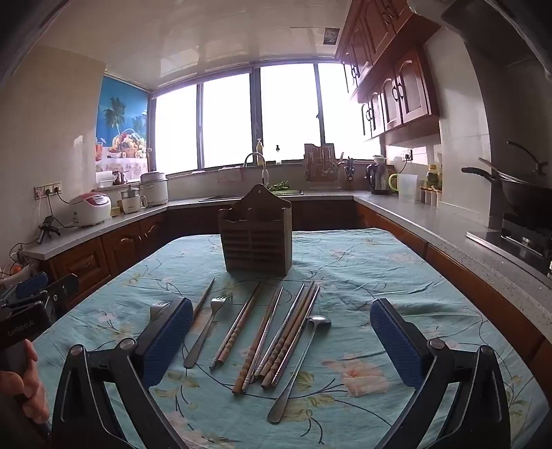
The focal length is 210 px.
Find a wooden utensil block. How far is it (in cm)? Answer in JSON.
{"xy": [255, 229], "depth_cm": 39.6}
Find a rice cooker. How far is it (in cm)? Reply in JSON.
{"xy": [152, 181], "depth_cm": 143.3}
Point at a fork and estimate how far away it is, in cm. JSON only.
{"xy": [217, 303], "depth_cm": 30.3}
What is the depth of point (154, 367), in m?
0.060
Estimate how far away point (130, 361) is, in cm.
5.1
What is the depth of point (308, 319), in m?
0.261
